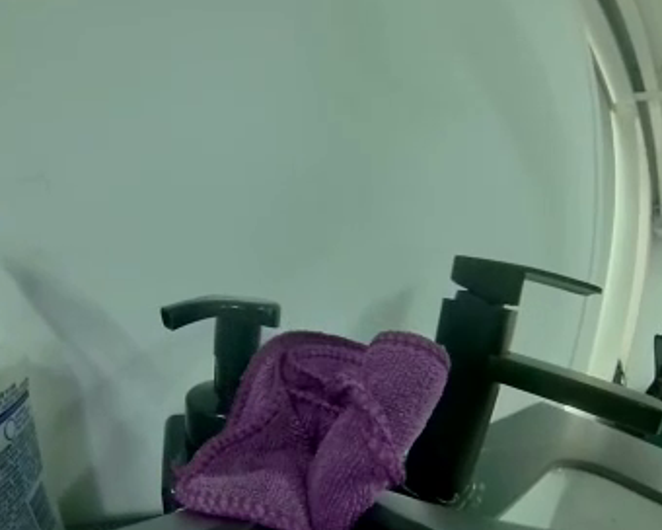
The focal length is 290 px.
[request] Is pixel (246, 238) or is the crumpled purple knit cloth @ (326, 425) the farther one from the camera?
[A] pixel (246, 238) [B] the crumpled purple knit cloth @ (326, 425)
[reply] [A] pixel (246, 238)
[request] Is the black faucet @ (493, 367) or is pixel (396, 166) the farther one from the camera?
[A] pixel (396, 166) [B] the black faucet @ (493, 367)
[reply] [A] pixel (396, 166)
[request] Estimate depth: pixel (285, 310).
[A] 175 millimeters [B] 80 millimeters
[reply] [A] 175 millimeters
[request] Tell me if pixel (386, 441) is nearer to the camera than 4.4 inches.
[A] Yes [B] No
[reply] [A] Yes
